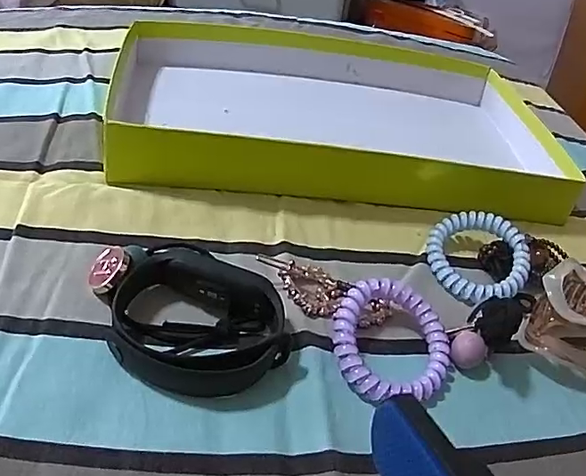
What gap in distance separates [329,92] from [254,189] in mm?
139

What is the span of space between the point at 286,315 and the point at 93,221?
0.096 m

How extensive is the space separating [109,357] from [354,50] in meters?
0.290

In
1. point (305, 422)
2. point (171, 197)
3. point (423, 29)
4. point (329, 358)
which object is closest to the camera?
point (305, 422)

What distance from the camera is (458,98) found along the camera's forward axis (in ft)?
1.359

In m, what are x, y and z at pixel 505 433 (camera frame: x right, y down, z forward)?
(0.088, 0.075, 0.197)

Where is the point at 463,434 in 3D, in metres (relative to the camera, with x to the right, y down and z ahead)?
(0.068, 0.072, 0.193)

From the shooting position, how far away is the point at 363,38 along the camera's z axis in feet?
1.601

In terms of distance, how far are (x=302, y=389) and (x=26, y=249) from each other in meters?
0.128

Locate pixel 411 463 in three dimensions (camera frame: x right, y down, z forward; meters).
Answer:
(0.025, 0.044, 0.101)

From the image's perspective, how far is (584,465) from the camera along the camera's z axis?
191 mm

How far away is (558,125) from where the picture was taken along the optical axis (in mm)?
439

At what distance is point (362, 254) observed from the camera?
0.842 ft

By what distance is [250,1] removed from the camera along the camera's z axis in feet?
3.574

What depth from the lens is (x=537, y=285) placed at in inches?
10.49

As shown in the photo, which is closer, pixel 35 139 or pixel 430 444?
pixel 430 444

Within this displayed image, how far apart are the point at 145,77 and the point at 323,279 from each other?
0.648 feet

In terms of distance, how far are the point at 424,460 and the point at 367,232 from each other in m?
0.180

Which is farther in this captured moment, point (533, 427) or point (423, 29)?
point (423, 29)

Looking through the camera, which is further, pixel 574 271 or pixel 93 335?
pixel 574 271

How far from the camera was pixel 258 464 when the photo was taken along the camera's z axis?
0.167 meters

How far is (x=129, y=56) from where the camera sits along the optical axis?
1.063 ft

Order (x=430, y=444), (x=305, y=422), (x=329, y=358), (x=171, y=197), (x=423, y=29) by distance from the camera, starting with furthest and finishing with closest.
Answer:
(x=423, y=29) > (x=171, y=197) > (x=329, y=358) > (x=305, y=422) > (x=430, y=444)
